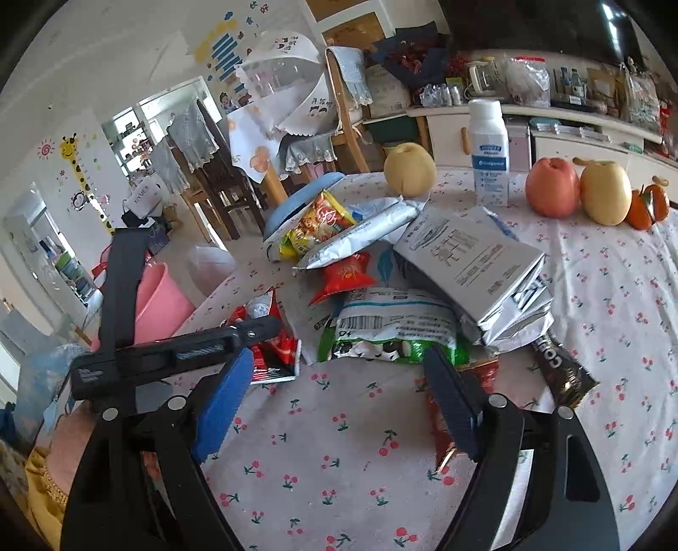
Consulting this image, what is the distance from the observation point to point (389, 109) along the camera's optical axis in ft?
4.107

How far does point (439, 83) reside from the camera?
1.002 meters

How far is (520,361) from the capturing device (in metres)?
0.144

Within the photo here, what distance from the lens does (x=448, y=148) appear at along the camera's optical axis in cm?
113.5

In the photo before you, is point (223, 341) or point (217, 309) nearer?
point (223, 341)

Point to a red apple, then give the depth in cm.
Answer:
(551, 186), 20.4 cm

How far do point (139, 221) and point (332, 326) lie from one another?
3374mm

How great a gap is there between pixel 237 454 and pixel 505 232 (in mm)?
271

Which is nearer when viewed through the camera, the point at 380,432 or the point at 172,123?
the point at 380,432

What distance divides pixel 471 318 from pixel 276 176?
144.4cm

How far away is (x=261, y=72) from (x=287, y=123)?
331mm

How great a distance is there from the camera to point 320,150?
1340 mm

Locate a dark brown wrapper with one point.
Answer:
[559, 368]

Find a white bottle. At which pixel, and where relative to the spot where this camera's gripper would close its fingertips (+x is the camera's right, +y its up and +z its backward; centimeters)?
[489, 153], offset (17.0, 18.4, -11.1)

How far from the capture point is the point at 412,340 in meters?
0.169

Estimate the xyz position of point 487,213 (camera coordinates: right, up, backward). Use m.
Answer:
(0.131, 0.061, -0.203)

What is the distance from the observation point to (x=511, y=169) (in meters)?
0.982

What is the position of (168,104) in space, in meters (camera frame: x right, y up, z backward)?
(-2.952, 3.004, -2.929)

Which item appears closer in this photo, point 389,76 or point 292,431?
point 292,431

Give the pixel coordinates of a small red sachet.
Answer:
(479, 373)

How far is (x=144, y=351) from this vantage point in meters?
0.111
